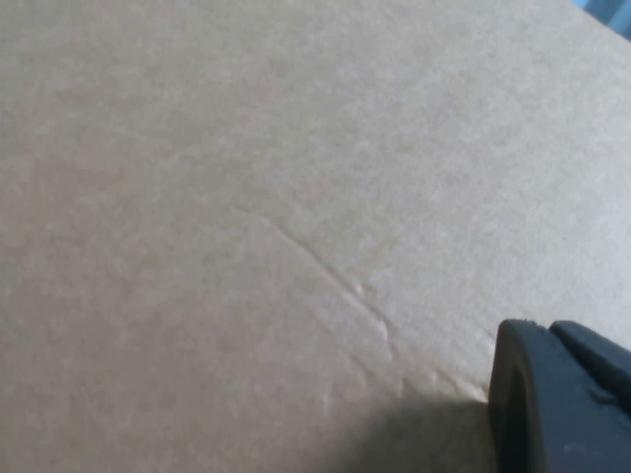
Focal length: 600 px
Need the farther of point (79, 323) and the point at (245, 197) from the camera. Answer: the point at (245, 197)
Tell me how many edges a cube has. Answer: A cube has twelve edges.
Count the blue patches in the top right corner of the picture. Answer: There is one blue patch in the top right corner.
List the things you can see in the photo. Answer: Creased tan cardboard-like surface, dark gripper tip, small blue patch
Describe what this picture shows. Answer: A close-up of a tan, cardboard-like surface with a few creases, with a dark gripper tip at the lower right and a bit of blue in the top right corner.
